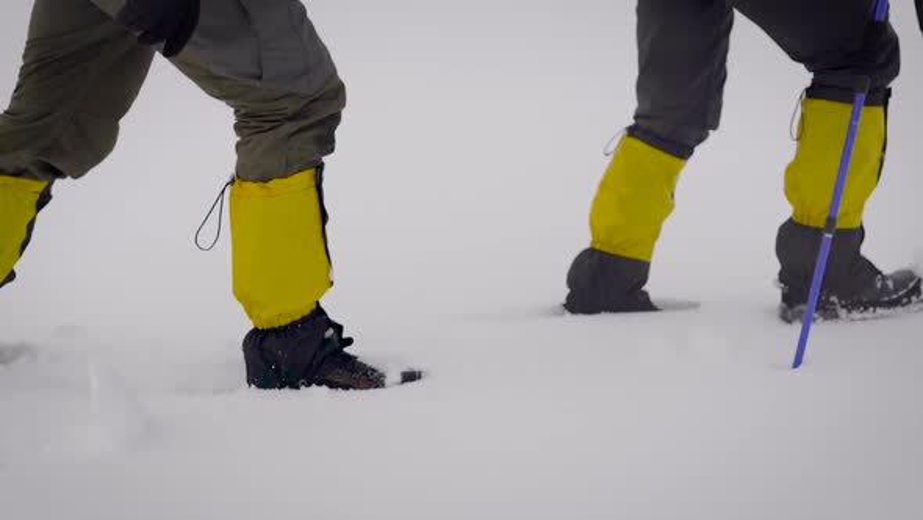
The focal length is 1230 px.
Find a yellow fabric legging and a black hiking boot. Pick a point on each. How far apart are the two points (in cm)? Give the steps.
Yellow fabric legging: pixel (279, 248), depth: about 206.1 cm
Black hiking boot: pixel (308, 357), depth: about 210.9 cm
Gap in the image plane: about 19.3 cm
Depth gap = 210.9 - 206.1 = 4.8 cm
Straight-line distance = sqrt(gap in the image plane^2 + depth gap^2) = sqrt(19.3^2 + 4.8^2) = 19.9 cm
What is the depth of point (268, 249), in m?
2.056
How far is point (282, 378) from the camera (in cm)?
211.9
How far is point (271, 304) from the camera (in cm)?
207.8
